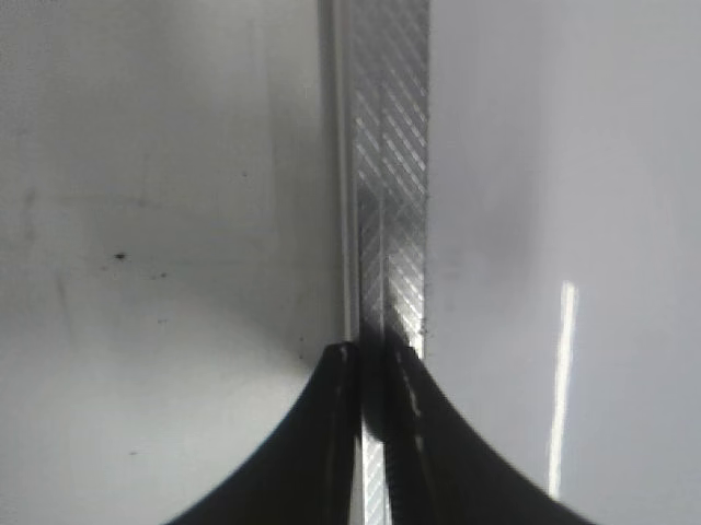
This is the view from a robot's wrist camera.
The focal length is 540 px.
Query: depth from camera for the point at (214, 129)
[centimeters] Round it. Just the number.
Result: 10
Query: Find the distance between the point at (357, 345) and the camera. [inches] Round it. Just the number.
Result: 4
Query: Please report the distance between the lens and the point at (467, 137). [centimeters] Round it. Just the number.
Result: 11
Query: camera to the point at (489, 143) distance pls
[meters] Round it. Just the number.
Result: 0.11
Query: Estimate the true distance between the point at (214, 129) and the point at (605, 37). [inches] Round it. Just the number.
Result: 3
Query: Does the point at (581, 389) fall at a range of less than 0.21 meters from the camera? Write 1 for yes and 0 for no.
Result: 1
